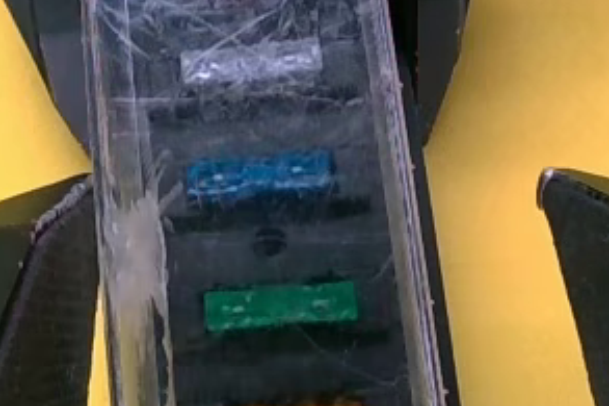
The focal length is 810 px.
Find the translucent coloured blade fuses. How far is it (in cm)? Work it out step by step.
Pixel: (283, 307)
Endpoints: (205, 312), (356, 299)
Apparent size = sqrt((356 - 205)^2 + (312 - 299)^2) = 152 px
True size: about 2.0 cm
Distance from the camera = focal length * true size / apparent size = 810 * 2.0 / 152 = 10.7 cm
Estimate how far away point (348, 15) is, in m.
0.11
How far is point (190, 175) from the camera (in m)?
0.11
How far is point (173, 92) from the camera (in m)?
0.11
